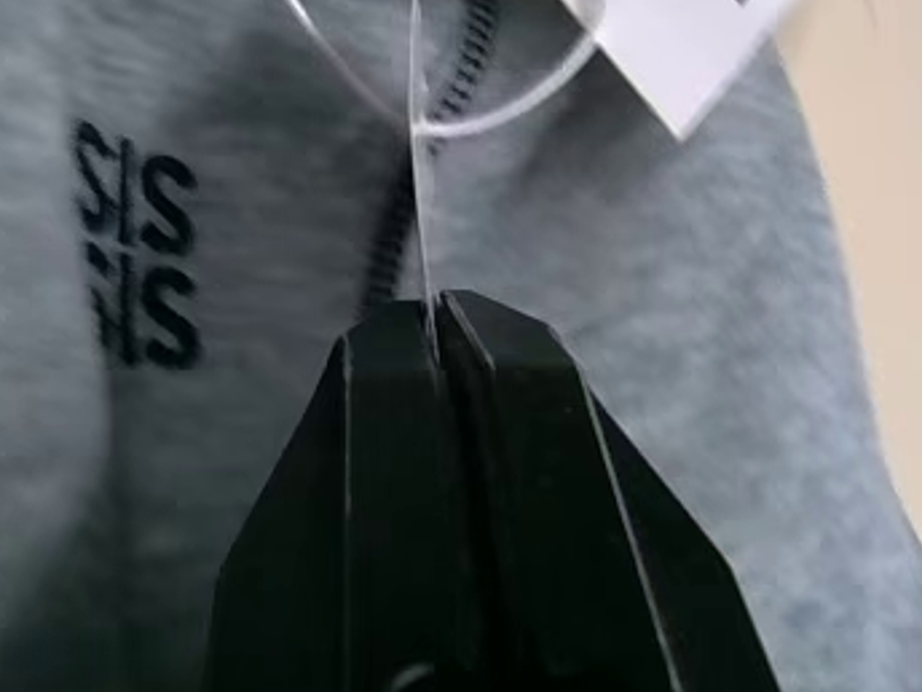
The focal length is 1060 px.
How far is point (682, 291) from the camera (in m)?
0.128
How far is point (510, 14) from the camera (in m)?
0.125
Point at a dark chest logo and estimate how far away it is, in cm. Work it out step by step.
Pixel: (140, 253)
Endpoints: (134, 147), (142, 366)
Apparent span = sqrt((142 - 134)^2 + (366 - 147)^2) = 219 px
Actual span: about 2.1 cm
Depth = focal length * actual span / apparent span = 1060 * 2.1 / 219 = 10.2 cm
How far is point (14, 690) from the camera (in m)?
0.074
